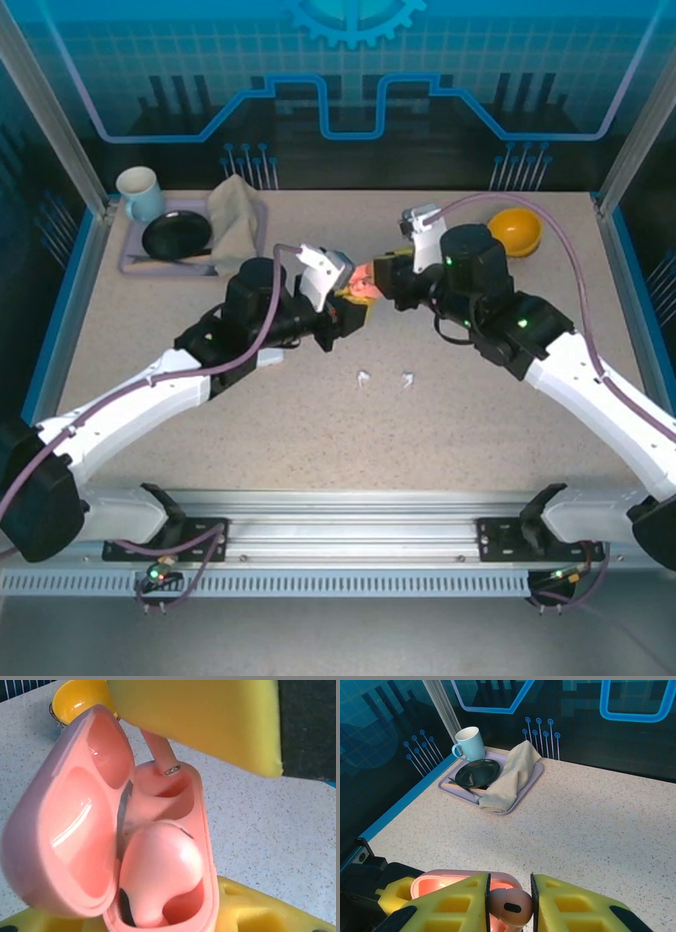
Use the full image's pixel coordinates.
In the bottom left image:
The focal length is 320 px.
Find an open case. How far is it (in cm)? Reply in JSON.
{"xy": [61, 835], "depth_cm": 5.7}
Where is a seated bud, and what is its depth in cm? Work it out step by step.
Position in the image: (155, 867)
Edges: (129, 905), (186, 835)
Size in the image = √((186 − 129)² + (905 − 835)²) = 90 px
Actual size ≈ 1.8 cm
Depth = focal length × actual size / size in the image = 320 × 1.8 / 90 = 6.4 cm
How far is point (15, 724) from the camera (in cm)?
56.7
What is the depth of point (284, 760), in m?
0.06
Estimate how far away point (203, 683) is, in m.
0.06
